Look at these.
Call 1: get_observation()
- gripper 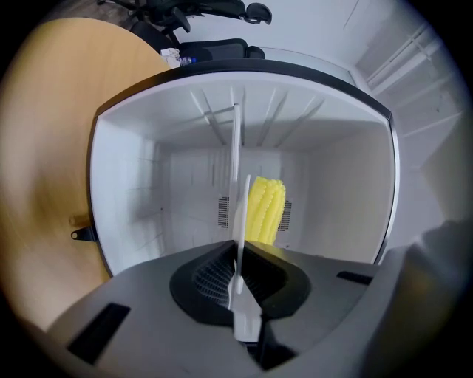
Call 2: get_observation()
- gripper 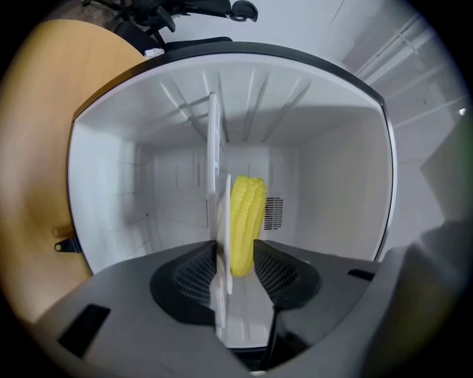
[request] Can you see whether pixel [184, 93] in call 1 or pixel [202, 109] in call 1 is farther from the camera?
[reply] pixel [202, 109] in call 1
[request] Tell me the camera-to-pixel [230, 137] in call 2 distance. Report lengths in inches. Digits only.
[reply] 7.7
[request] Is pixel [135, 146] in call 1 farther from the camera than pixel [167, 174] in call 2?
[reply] No.
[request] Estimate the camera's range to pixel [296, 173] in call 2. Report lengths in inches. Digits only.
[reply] 9.9
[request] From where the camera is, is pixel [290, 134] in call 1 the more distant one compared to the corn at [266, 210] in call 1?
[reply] Yes.
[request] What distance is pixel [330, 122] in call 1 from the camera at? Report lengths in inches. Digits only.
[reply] 3.9
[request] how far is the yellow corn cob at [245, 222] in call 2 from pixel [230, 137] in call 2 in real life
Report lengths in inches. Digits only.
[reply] 6.2
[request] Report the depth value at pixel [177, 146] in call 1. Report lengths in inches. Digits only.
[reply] 9.3
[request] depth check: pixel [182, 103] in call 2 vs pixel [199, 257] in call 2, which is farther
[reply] pixel [182, 103] in call 2
